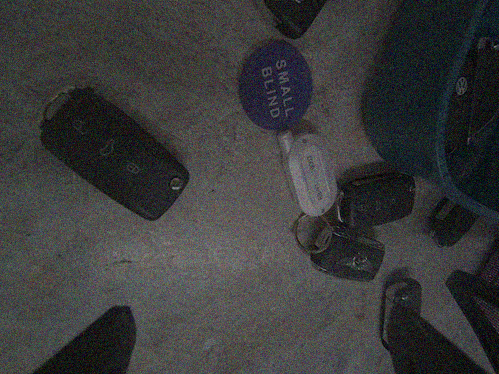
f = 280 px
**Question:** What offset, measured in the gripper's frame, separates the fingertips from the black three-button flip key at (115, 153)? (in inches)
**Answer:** left 2.6 in / up 1.3 in / forward 2.0 in

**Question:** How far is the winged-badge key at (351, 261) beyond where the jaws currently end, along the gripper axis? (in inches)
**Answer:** 3.2 in

